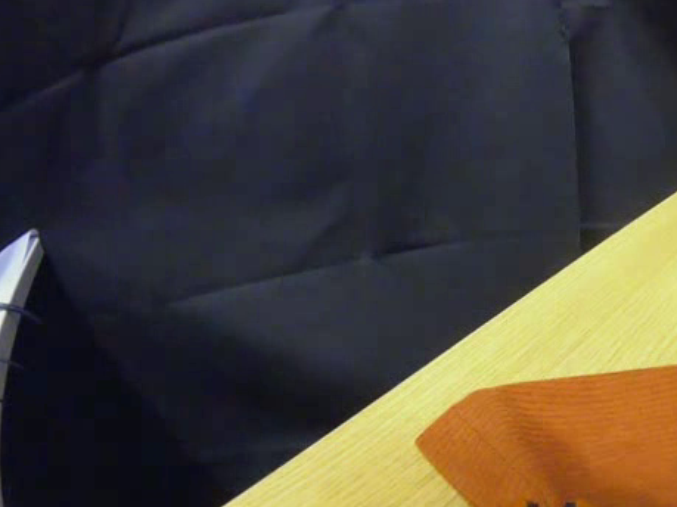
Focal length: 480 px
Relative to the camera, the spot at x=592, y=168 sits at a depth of 21 inches.
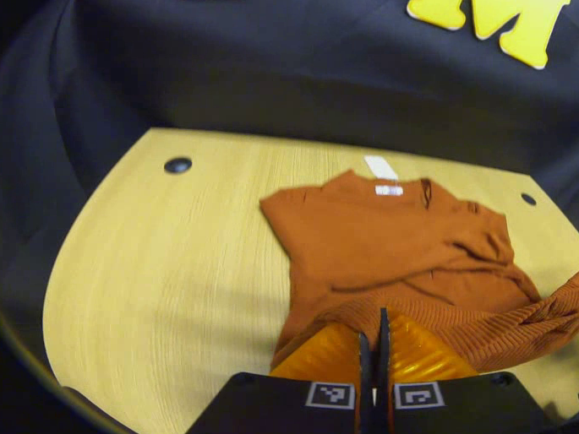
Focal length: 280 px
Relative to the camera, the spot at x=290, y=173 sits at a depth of 18 inches.
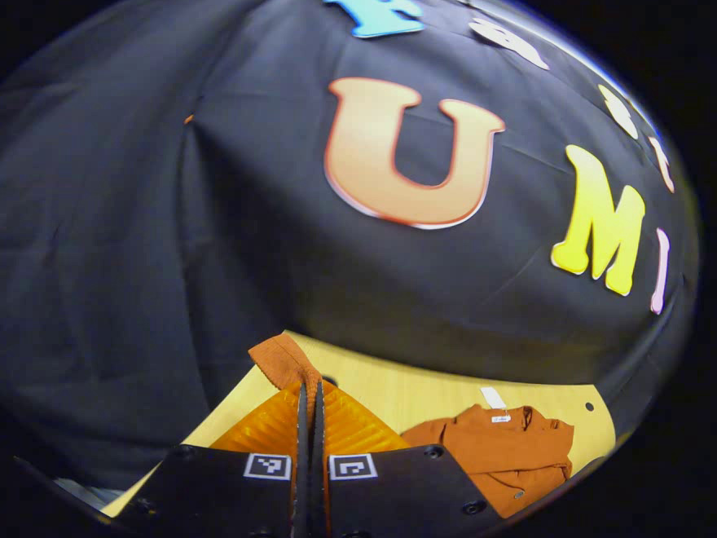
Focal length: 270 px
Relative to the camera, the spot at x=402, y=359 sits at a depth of 21 inches.
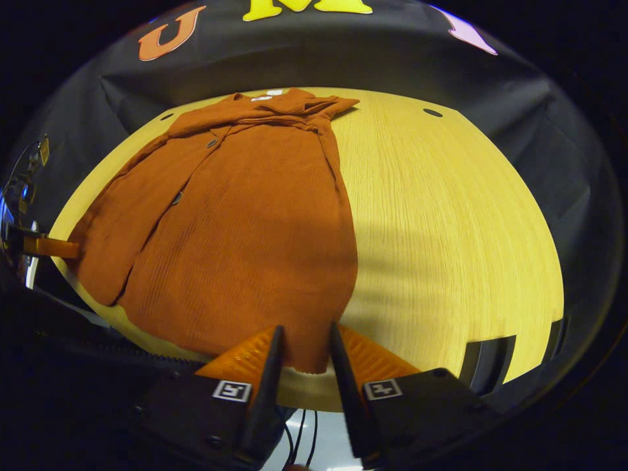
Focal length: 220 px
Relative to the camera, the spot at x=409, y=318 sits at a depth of 5 inches.
